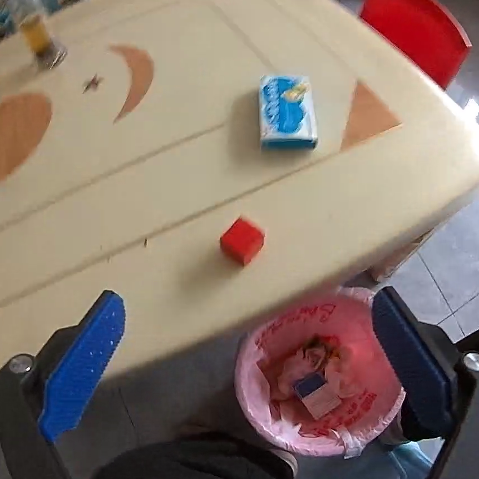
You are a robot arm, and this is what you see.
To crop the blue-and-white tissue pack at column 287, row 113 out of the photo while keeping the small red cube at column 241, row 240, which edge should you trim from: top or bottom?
top
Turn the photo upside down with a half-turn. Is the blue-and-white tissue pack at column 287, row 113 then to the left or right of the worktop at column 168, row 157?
left
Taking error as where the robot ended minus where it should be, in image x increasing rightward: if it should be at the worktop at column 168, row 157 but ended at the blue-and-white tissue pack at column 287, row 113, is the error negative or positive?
positive
